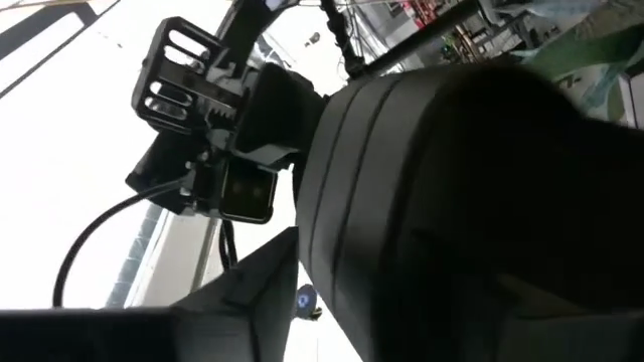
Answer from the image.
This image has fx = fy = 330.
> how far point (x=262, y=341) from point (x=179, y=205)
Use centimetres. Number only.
19.9
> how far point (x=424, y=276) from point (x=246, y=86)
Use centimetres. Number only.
14.6
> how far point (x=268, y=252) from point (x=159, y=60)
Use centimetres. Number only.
13.6
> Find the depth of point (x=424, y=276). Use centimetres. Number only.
9.1
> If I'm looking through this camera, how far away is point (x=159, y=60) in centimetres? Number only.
16.6
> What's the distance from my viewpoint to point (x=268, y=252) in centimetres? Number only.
8.3
